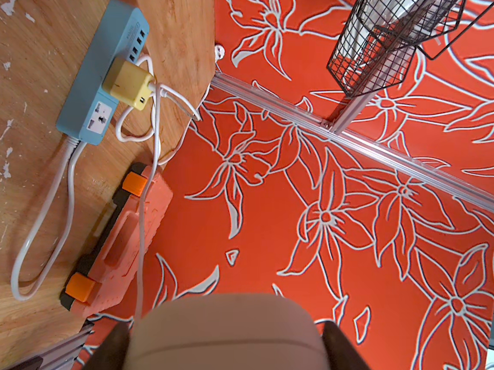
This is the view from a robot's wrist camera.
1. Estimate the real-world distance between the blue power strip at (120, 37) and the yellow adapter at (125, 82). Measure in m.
Approximately 0.050 metres.
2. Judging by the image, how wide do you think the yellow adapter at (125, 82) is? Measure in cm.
Approximately 5.1 centimetres.
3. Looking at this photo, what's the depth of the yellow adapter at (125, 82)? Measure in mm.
Estimated at 323 millimetres.
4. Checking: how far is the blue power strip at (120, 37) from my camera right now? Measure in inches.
13.0 inches.
